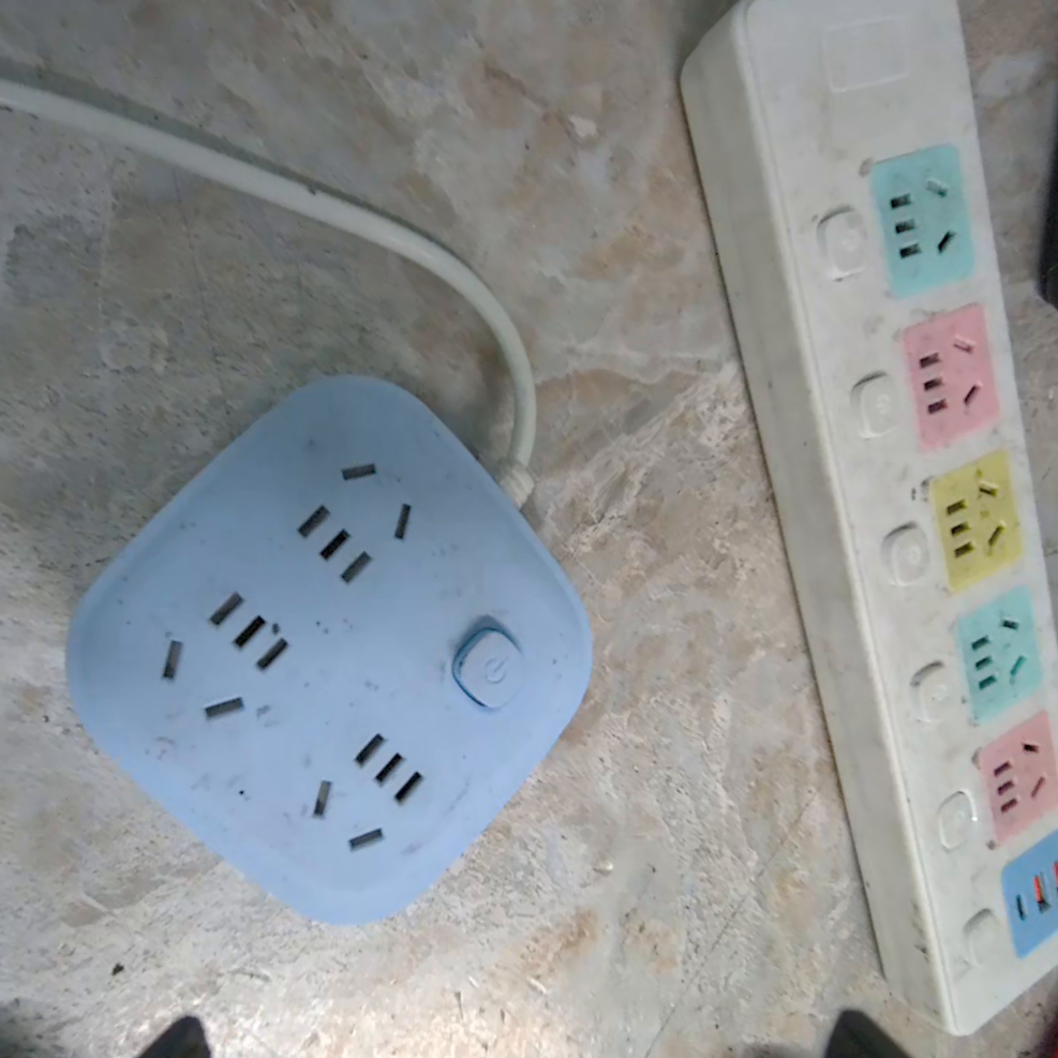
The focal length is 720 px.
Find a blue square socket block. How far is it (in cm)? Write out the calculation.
Location: (326, 652)
Opposite edges: (180, 822), (496, 483)
Size in the image = √((496 - 180)² + (822 - 483)²) = 463 px
Real size ≈ 9.7 cm
Depth = focal length × real size / size in the image = 720 × 9.7 / 463 = 15.1 cm
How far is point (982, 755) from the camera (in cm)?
23.4
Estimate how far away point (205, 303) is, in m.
0.171
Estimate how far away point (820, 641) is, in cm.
23.2
